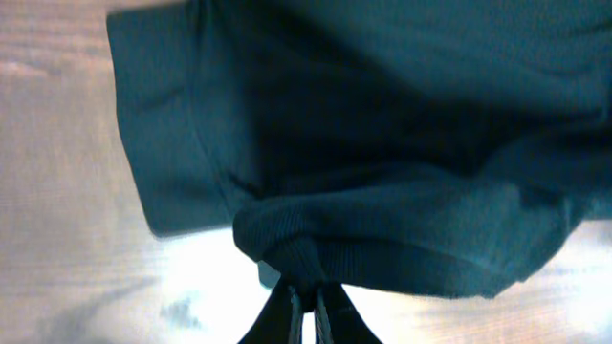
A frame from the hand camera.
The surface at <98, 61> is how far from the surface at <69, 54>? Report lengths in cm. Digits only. 2.2
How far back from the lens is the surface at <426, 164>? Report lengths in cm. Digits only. 28.1
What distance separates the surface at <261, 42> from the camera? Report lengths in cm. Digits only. 26.6
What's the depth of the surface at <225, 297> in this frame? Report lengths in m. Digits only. 0.277
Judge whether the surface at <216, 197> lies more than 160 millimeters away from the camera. yep
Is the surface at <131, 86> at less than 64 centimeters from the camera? yep
